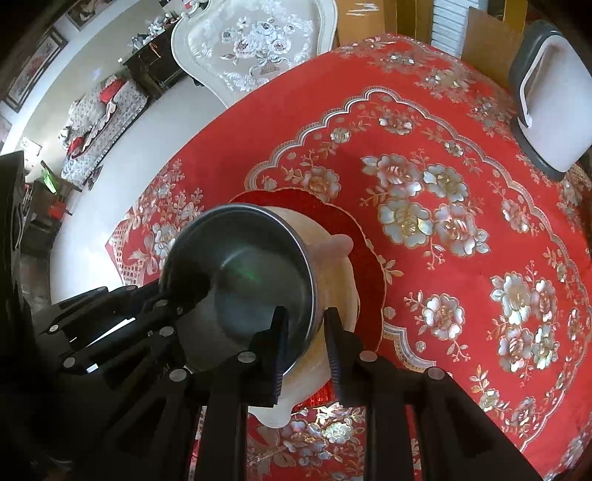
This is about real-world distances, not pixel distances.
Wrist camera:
The point at (338,252) and the point at (161,186) are 34 centimetres apart.
In this photo, of the point at (338,252) and the point at (462,228), the one closer to the camera is the point at (338,252).
The distance between the lens and the point at (302,138) is 28 centimetres.
Relative to the camera, the point at (137,289) sits at a depth of 11 centimetres.
